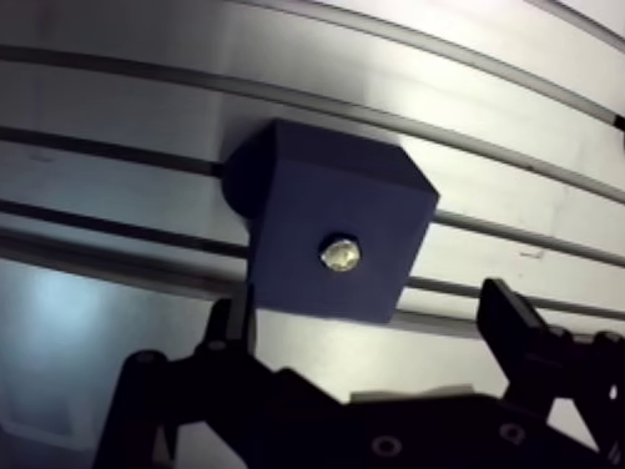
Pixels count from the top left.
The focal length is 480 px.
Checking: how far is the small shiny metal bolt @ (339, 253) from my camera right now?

0.22 m

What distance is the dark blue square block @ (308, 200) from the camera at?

0.20 m

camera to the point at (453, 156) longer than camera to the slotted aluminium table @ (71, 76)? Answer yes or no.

yes

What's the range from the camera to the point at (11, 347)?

0.30 m

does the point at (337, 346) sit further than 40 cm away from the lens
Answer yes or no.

no

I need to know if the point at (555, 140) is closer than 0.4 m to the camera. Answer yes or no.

yes

